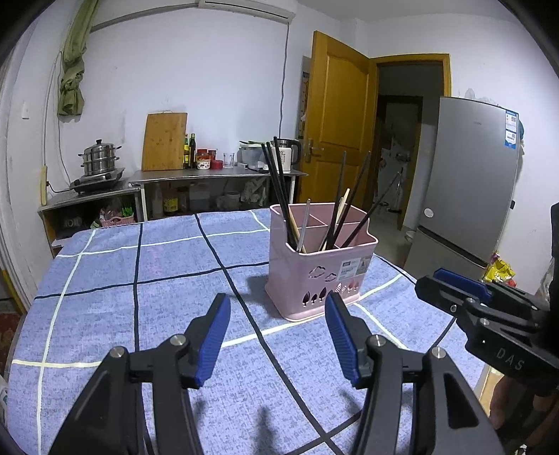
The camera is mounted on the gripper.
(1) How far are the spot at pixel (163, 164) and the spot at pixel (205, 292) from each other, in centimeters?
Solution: Somewhere around 139.1 cm.
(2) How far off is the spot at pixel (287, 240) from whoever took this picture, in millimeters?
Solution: Its depth is about 269 mm.
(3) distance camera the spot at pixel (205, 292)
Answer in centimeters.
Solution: It's roughly 32.0 cm from the lens.
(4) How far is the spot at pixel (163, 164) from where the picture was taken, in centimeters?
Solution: The depth is 137.2 cm.
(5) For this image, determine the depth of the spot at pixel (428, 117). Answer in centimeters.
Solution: About 211.8 cm from the camera.
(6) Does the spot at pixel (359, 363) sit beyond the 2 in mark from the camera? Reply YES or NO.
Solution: YES.
